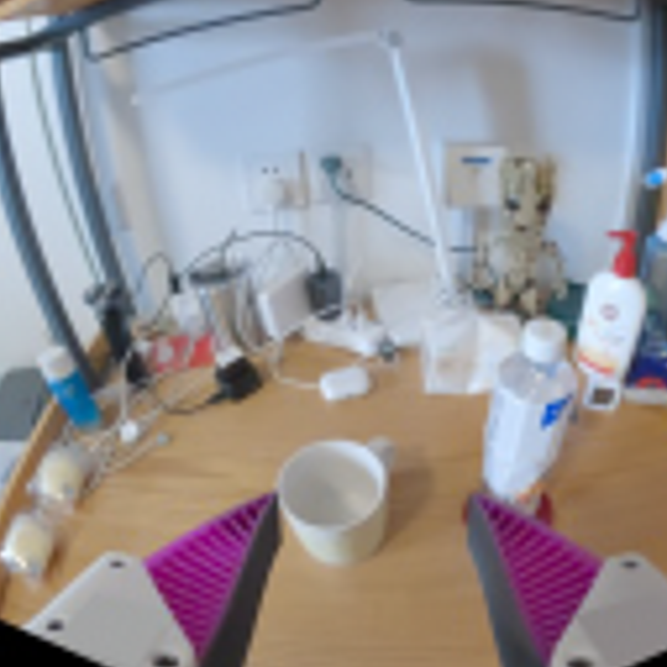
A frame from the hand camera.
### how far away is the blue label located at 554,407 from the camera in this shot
284 millimetres.

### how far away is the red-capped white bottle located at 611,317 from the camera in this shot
444 millimetres.

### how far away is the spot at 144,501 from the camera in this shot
446 millimetres.

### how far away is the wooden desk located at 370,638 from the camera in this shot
312 millimetres.

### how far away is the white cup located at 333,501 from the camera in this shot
406 millimetres.

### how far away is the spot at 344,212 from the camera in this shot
639 millimetres.

